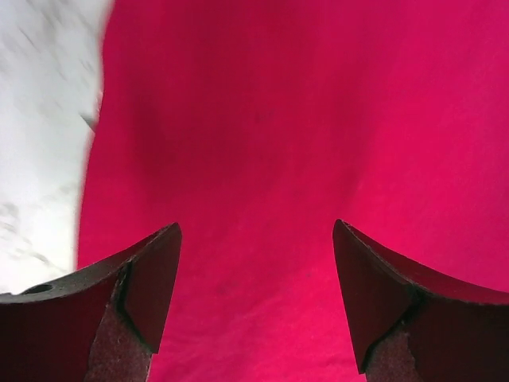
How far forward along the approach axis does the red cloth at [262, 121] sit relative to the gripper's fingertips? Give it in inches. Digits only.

2.8

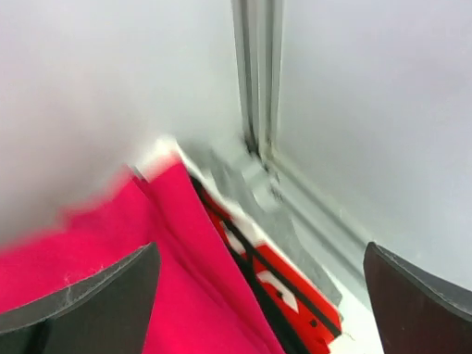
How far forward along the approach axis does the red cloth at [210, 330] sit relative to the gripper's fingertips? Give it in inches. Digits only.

0.7

